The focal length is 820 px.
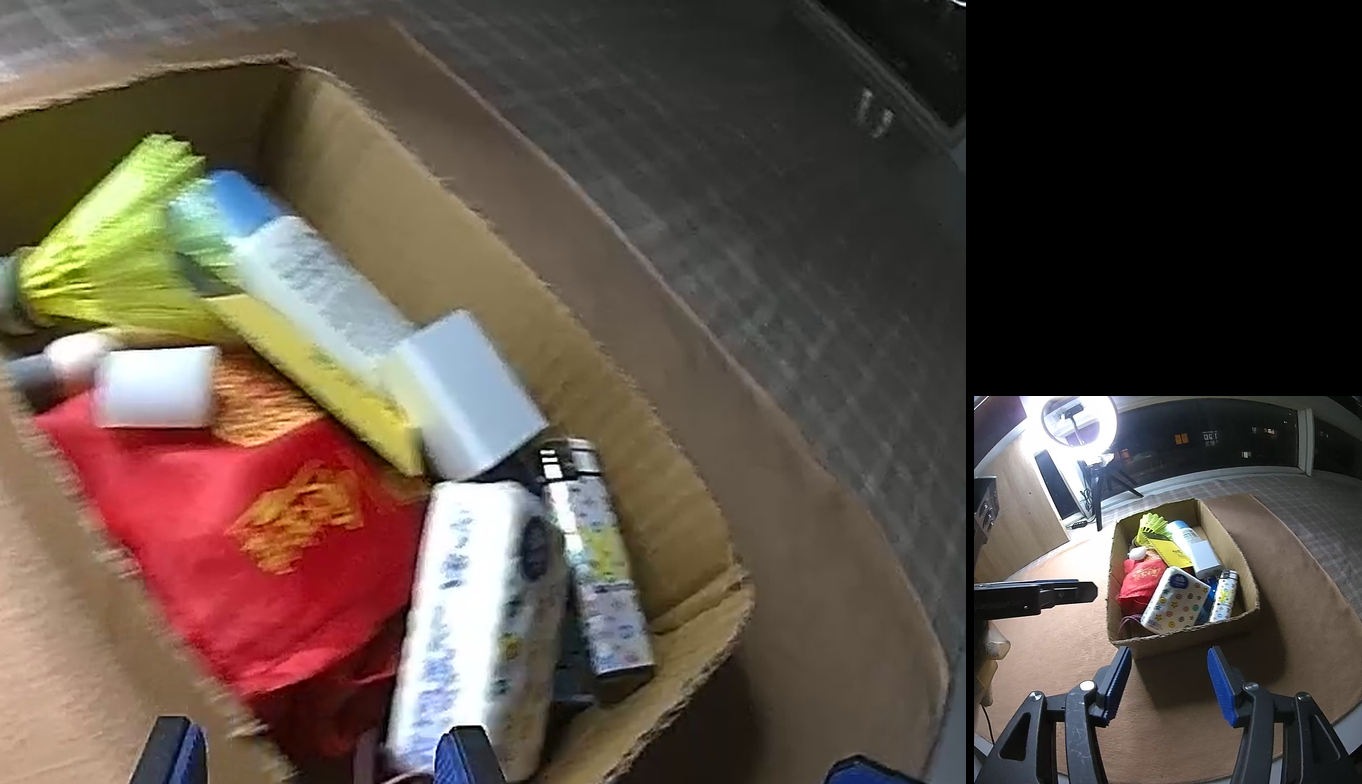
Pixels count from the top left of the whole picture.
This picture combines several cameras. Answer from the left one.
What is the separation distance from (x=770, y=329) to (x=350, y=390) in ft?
1.04

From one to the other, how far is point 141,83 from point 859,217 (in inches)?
25.20

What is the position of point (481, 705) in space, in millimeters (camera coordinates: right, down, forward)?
(1, 75, 186)

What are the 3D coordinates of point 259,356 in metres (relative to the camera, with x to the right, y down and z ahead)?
(-0.065, -0.011, 0.235)

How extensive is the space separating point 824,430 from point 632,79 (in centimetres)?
31.2

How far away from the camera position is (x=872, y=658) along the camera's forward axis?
35.0 centimetres

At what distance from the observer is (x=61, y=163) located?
252 mm

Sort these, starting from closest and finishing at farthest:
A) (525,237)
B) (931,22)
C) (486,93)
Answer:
(525,237) < (486,93) < (931,22)

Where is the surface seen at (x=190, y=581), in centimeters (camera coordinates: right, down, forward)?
(-7.2, 4.7, 18.9)

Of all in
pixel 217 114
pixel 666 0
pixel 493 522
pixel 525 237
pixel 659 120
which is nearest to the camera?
pixel 493 522

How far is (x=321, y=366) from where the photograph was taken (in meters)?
0.24

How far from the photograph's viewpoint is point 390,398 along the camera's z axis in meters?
0.25

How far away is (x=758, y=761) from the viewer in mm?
281

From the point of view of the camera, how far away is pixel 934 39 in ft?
3.93

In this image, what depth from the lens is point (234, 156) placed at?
0.33 metres

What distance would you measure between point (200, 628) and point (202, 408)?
0.06 meters

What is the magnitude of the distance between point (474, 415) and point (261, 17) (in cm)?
31.0

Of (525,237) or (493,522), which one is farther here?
(525,237)

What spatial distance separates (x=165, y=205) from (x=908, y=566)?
417 mm

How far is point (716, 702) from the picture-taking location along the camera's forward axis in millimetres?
286

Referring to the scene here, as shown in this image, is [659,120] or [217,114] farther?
[659,120]

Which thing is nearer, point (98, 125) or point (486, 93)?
point (98, 125)

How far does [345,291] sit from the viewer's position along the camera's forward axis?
0.27 meters
